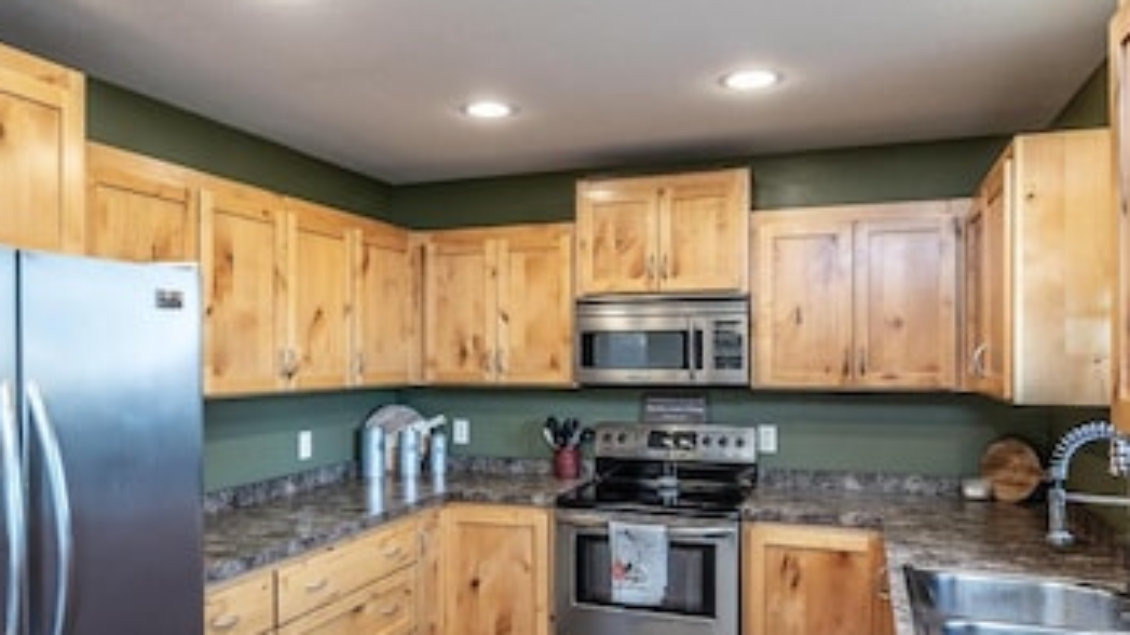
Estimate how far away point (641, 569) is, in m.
3.469
